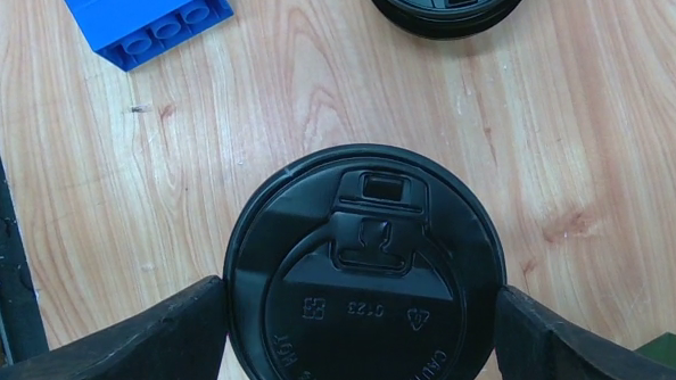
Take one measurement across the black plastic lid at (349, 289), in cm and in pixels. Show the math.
Physical size ≈ 7.7 cm
Opposite edges: (230, 301), (504, 274)
Size in the image = √((504 − 230)² + (301 − 274)²) = 275 px
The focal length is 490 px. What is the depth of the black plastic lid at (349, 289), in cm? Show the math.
Depth = focal length × physical size / size in the image = 490 × 7.7 / 275 = 13.7 cm
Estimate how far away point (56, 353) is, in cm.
8.9
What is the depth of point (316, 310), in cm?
13.4
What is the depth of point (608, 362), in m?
0.083
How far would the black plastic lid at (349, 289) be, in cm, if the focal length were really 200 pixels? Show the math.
Depth = focal length × physical size / size in the image = 200 × 7.7 / 275 = 5.6 cm
